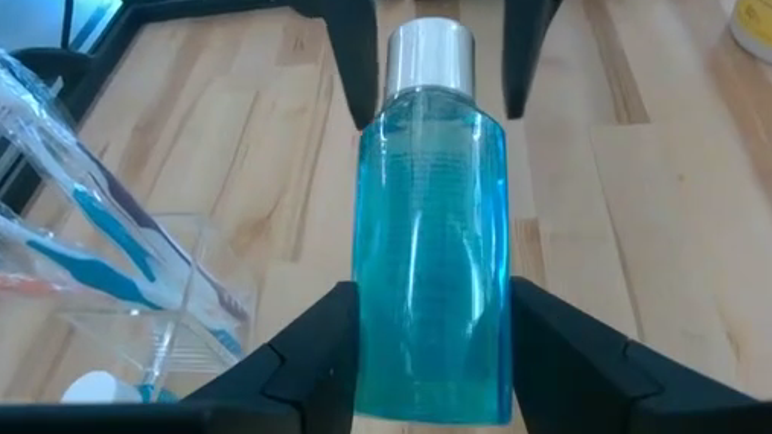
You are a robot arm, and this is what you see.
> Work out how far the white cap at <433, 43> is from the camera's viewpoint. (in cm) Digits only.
11.7
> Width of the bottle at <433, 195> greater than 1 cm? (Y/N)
Y
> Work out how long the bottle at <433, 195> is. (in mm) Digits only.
90
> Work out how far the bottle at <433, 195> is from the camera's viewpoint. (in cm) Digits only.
10.2
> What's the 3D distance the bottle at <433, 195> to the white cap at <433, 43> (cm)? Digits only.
3.9
